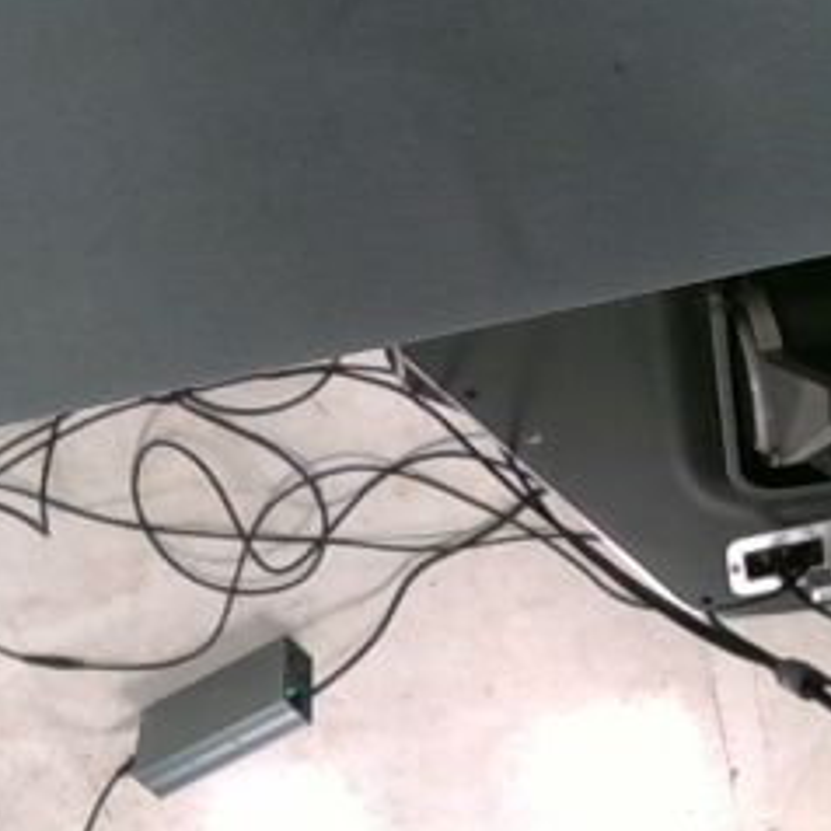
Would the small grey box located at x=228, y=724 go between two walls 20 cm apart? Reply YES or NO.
YES
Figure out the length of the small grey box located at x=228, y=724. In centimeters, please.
20.7 cm end to end.
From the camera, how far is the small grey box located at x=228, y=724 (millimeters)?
I'd estimate 1304 mm.
